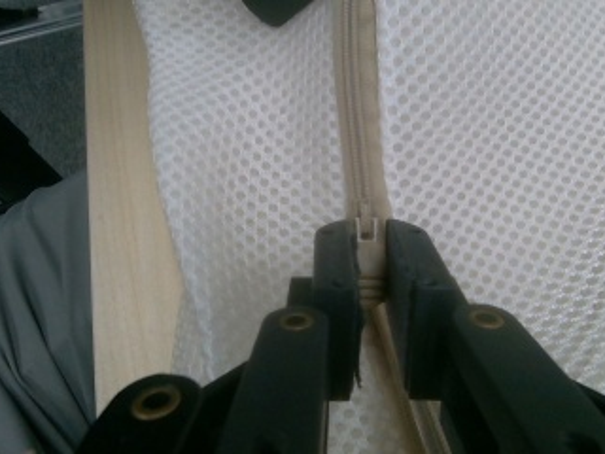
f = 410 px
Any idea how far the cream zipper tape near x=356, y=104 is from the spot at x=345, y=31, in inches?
1.0 inches
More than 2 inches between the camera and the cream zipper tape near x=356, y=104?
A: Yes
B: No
A
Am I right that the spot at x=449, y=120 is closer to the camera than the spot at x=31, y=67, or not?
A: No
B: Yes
B
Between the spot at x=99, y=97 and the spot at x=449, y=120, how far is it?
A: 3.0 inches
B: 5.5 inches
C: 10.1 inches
B
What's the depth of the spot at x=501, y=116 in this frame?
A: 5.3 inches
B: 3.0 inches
A
